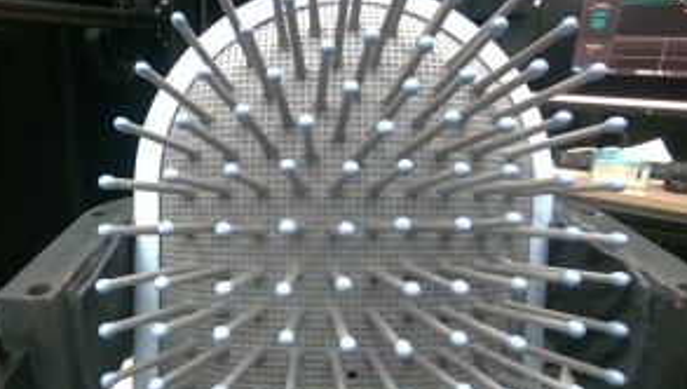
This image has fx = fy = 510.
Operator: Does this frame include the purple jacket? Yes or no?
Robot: no
Operator: Distance of the spot at pixel [388, 151] from the lens? Report lengths in cm. Leave out the unit.
Robot: 8.7
Operator: From where this photo was taken, how far away is the lit monitor? Report lengths in cm. Leave out the unit.
Robot: 122.3
